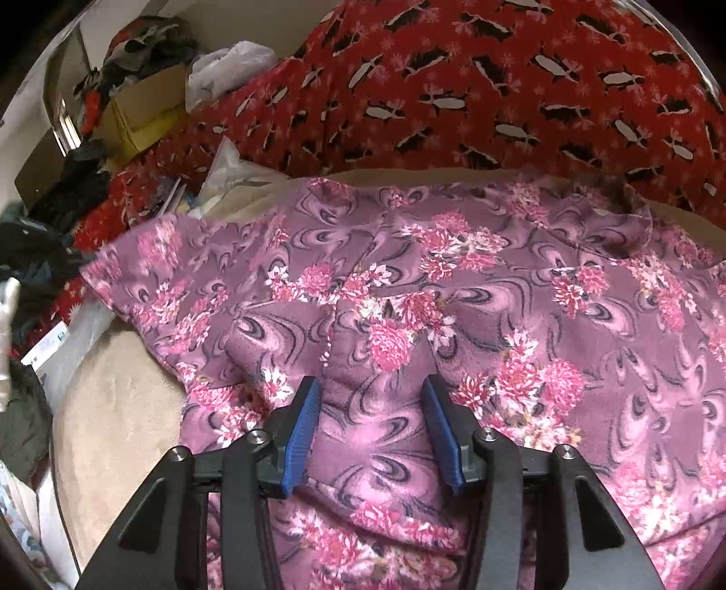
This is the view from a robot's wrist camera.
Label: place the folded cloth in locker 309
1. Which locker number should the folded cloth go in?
locker 309
2. distance the point at (362, 195) and the point at (519, 234)
Use millimetres. No need to be exact. Reply in plain English.
Straight-line distance, the point at (362, 195) to the point at (519, 234): 119 mm.
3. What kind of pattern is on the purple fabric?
pink flowers and swirls
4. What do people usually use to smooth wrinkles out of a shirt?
a clothes iron
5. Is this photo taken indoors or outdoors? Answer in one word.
indoors
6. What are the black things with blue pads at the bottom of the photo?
gripper fingers
7. Where along the depth axis is the red patterned blanket seen at (499, 91), counting from the camera? Use millimetres. No need to be exact. Answer in a sentence.
Along the camera's viewing axis, the red patterned blanket seen at (499, 91) is 193 mm out.
